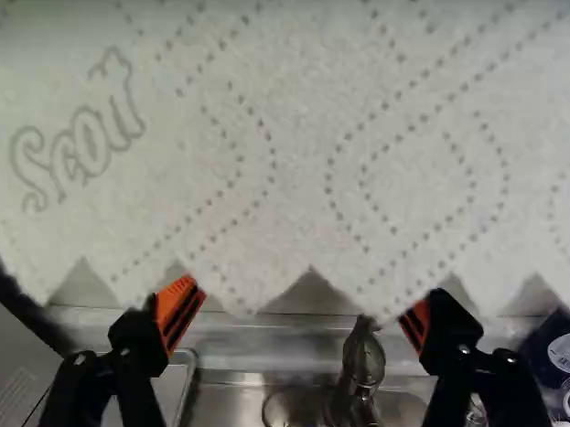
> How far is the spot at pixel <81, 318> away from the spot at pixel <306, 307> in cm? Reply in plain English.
The distance from the spot at pixel <81, 318> to the spot at pixel <306, 307> is 39.2 centimeters.
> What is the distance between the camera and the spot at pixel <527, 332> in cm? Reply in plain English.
The camera is separated from the spot at pixel <527, 332> by 33.7 centimeters.
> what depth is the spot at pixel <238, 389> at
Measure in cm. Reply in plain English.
Measured from the camera, the spot at pixel <238, 389> is 36.2 centimeters away.
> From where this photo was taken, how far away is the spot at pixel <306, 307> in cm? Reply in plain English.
Along the camera's viewing axis, the spot at pixel <306, 307> is 36.5 centimeters out.
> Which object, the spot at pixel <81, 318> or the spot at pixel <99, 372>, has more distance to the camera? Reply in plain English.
Ranking the spot at pixel <81, 318> and the spot at pixel <99, 372> by depth, the farther comes out as the spot at pixel <81, 318>.
